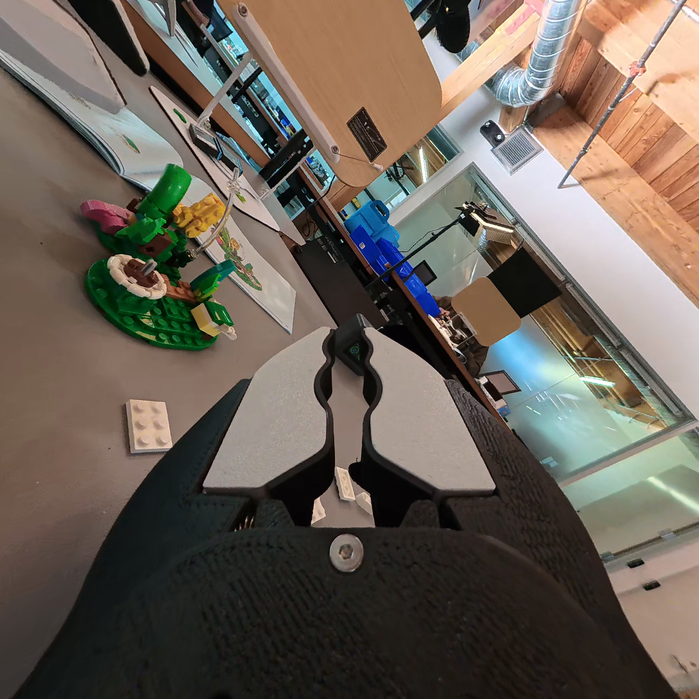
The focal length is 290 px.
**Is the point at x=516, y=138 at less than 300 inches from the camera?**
Yes

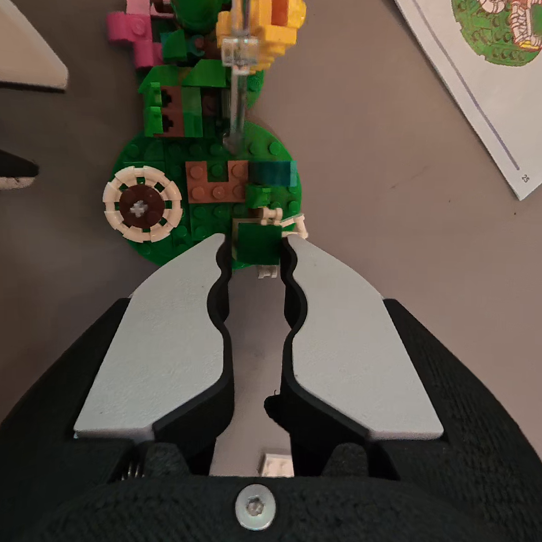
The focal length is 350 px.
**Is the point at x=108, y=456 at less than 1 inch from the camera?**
No

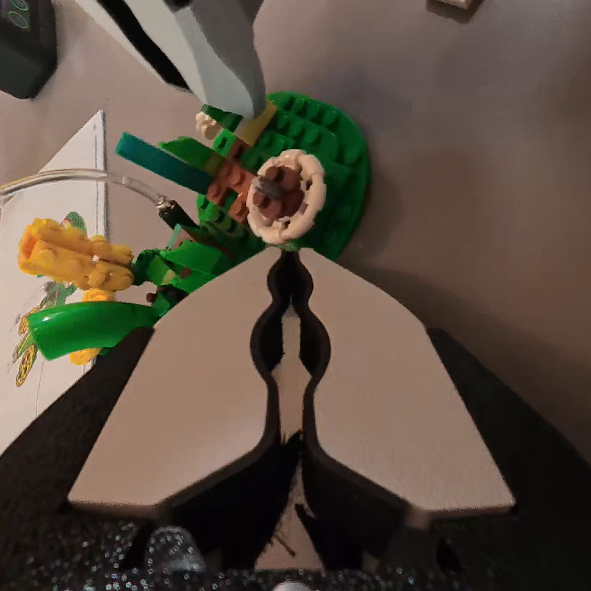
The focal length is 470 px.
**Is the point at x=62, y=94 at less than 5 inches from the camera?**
No

